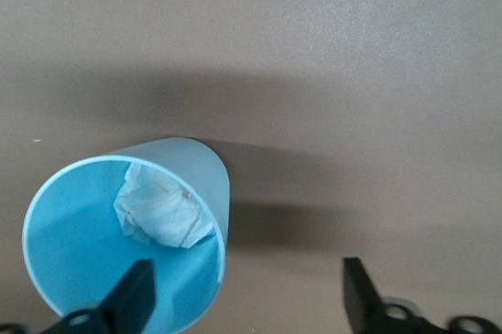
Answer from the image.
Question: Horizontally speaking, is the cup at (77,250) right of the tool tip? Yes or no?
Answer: No.

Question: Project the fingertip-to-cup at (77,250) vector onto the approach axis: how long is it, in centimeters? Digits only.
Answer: 0.5

